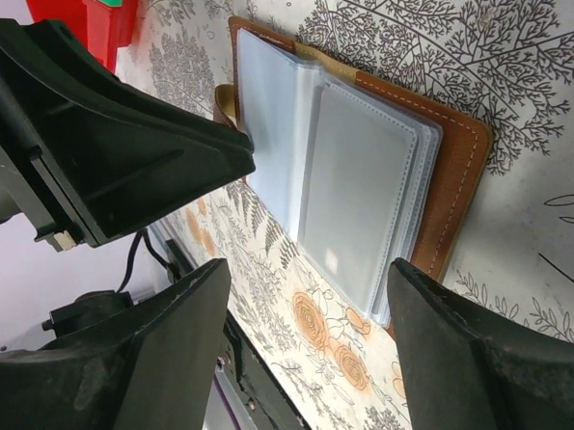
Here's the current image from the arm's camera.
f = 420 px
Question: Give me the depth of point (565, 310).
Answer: approx. 11.4 cm

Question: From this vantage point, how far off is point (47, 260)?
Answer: approx. 69.4 cm

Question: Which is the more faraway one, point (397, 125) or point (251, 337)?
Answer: point (251, 337)

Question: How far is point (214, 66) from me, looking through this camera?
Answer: approx. 27.3 cm

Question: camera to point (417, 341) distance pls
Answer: approx. 10.3 cm

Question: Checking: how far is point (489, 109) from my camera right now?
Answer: approx. 11.7 cm

